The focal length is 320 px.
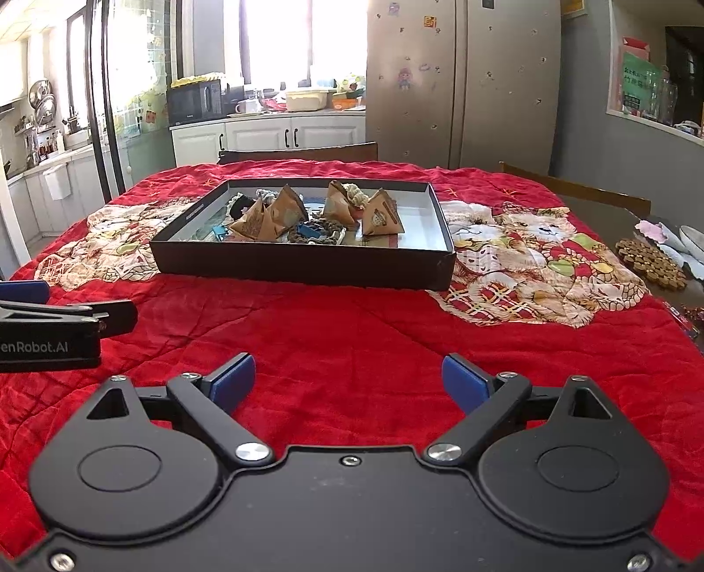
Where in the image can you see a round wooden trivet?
[651, 264]

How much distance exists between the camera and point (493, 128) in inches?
50.11

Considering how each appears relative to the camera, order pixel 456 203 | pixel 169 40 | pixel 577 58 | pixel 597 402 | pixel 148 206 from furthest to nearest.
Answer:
pixel 169 40 → pixel 577 58 → pixel 148 206 → pixel 456 203 → pixel 597 402

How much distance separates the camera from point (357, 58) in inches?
72.19

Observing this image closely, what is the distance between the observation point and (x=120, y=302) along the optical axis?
149 mm

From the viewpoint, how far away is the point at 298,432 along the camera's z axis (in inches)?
7.06

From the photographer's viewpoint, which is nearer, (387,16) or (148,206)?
(148,206)

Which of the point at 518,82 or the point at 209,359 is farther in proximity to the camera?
the point at 518,82

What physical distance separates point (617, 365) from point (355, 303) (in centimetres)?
24.6

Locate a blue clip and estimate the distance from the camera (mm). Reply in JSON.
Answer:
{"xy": [310, 230], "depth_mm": 365}

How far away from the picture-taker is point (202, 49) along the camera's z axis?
183.4 centimetres

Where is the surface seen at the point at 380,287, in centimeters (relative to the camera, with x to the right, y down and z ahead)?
(2.9, 1.0, 30.6)

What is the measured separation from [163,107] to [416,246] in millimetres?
2363

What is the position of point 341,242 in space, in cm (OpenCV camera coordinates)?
(-0.9, -4.0, 37.4)

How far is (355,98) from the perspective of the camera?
1.752 meters

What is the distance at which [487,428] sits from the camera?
6.2 centimetres

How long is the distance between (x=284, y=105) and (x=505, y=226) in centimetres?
183.3

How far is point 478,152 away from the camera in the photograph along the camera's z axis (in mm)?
1343

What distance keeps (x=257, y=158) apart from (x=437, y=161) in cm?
87.8
